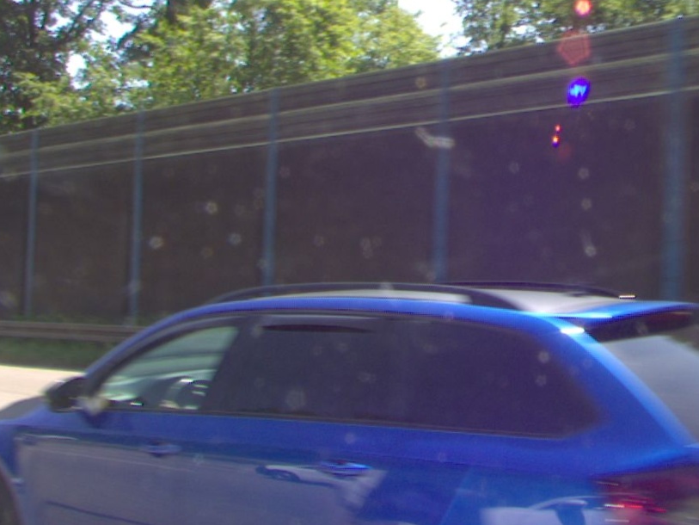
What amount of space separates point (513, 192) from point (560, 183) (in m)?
0.84

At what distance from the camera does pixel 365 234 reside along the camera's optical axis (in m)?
14.8

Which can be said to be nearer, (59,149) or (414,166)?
(414,166)

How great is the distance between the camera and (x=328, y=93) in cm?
1561

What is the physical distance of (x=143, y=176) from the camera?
62.7ft

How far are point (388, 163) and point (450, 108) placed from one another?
1480 millimetres

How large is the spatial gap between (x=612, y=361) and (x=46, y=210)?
20490 mm

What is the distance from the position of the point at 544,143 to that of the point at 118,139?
10.8m

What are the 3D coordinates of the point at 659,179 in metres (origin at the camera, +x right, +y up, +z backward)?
(4.27, 1.12, -11.14)

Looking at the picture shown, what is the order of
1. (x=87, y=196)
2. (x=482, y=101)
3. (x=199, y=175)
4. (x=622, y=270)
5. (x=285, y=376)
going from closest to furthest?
(x=285, y=376), (x=622, y=270), (x=482, y=101), (x=199, y=175), (x=87, y=196)

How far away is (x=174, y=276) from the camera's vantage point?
59.6ft

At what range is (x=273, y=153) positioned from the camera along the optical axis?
16.5 metres

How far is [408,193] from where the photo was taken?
46.4 ft

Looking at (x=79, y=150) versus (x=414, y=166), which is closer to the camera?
(x=414, y=166)

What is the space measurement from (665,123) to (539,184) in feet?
6.89

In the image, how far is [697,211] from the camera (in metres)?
10.7

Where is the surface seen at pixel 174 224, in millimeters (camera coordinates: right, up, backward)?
(-3460, 750, -18297)

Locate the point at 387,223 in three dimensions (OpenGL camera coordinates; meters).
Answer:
(0.67, 0.63, -14.41)

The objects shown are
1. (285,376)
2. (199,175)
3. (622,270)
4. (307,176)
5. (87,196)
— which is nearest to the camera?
(285,376)

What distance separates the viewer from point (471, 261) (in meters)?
13.2

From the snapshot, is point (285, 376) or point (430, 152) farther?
point (430, 152)

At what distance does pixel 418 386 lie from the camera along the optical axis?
2.92m

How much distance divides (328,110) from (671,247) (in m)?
7.03
